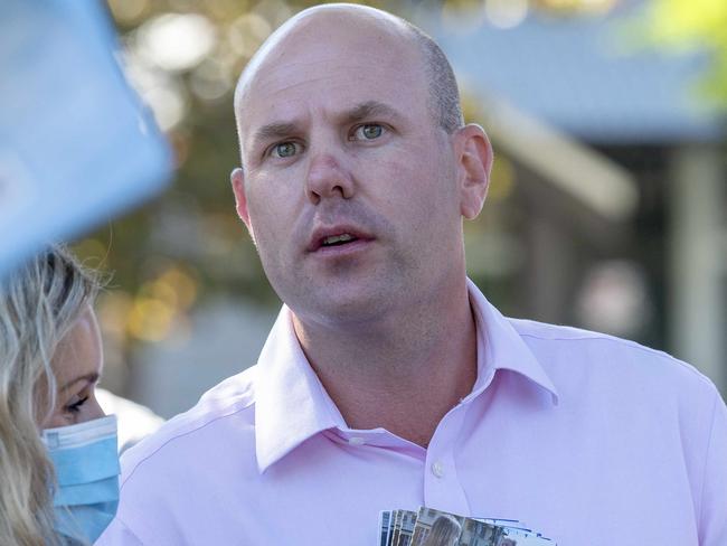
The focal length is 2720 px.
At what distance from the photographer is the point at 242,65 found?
53.2ft

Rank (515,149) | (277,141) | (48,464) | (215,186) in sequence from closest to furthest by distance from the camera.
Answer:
(48,464), (277,141), (215,186), (515,149)

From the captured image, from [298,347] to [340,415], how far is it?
0.25m

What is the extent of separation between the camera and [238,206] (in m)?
6.34

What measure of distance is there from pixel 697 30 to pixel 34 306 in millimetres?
15672

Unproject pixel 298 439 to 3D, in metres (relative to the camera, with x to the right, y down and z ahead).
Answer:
(-0.13, 0.33, 5.44)

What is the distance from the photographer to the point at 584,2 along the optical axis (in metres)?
19.2

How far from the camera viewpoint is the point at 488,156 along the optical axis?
6426 millimetres

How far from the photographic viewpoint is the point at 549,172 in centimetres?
2731

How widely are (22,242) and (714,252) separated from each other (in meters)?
29.9

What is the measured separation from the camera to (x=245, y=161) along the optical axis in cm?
598

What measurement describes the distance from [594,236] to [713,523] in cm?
2515

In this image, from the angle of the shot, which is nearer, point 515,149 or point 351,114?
point 351,114

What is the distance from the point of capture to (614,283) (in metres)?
34.1

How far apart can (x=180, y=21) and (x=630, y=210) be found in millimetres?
15379

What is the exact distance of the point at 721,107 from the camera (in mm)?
22078

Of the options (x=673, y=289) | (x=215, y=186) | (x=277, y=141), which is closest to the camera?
(x=277, y=141)

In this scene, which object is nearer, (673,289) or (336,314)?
(336,314)

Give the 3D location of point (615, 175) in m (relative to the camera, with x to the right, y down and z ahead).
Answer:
(2.64, -1.03, 28.48)

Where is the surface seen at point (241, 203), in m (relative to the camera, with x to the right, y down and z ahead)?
(-0.28, -0.16, 6.30)

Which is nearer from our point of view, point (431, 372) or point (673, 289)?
point (431, 372)

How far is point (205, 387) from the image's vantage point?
31.7 meters

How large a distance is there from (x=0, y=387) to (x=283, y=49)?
4.84 feet
